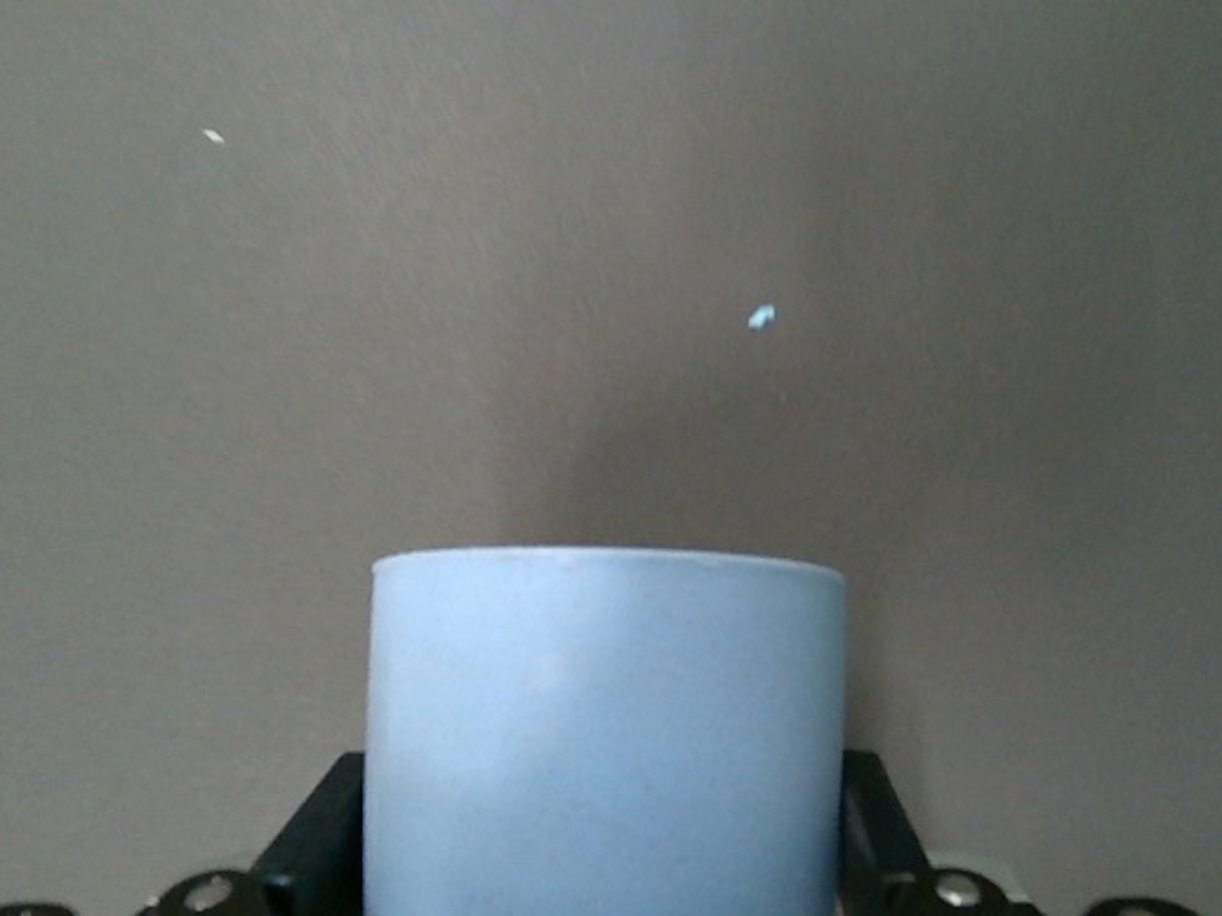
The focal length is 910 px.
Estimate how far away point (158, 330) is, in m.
0.235
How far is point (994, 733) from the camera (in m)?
0.224
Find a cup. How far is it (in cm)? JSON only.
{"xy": [606, 726], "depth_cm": 11.3}
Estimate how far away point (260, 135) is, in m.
0.239
